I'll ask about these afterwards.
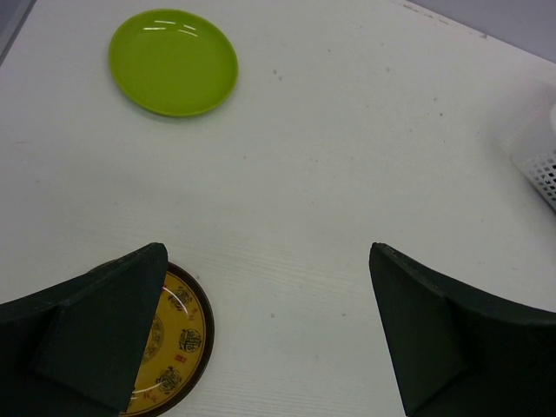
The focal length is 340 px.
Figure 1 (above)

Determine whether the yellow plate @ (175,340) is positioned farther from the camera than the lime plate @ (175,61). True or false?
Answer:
False
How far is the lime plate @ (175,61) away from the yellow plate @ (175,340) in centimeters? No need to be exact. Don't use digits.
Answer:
Thirty-two centimetres
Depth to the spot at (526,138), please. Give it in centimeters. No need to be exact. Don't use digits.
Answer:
Fifty-four centimetres
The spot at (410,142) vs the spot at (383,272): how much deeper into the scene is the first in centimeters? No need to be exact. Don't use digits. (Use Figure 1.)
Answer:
Thirty-six centimetres
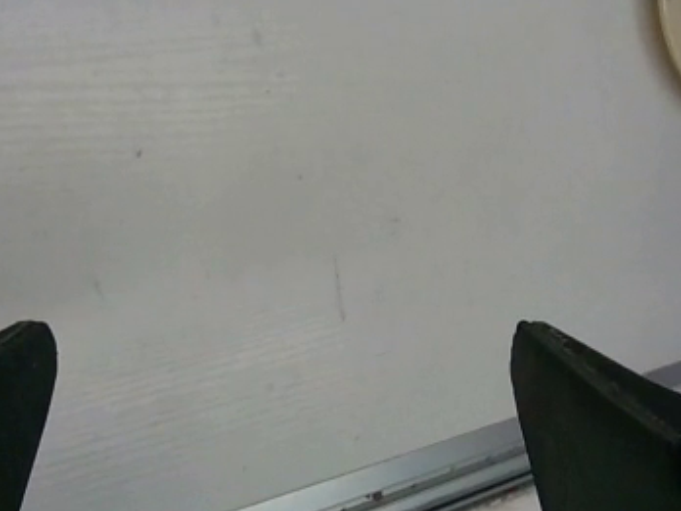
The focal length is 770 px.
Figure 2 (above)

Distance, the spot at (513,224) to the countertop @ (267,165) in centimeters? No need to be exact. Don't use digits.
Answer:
Fourteen centimetres
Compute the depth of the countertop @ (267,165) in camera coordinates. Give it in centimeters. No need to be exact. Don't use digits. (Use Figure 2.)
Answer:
Thirty-four centimetres
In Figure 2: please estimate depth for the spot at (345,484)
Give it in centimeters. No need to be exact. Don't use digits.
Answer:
Thirty-seven centimetres
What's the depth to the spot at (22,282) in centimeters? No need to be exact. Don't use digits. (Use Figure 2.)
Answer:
Thirty centimetres
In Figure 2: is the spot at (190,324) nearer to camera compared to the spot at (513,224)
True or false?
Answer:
True
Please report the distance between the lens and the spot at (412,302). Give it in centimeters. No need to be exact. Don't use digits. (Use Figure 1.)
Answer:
Ten centimetres
